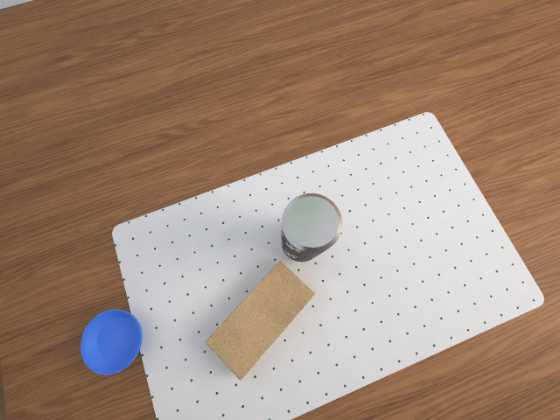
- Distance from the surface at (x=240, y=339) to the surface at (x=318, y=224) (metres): 0.18
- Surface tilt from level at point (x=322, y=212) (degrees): 0
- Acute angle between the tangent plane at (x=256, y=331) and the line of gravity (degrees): 90
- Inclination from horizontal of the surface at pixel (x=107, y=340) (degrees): 0
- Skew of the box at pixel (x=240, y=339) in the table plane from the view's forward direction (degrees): 44
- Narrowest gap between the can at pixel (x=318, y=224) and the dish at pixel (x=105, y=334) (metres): 0.19
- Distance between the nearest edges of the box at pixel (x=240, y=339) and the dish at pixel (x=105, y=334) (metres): 0.08
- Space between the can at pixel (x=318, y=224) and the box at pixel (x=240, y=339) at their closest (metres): 0.01
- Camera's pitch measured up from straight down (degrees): 14
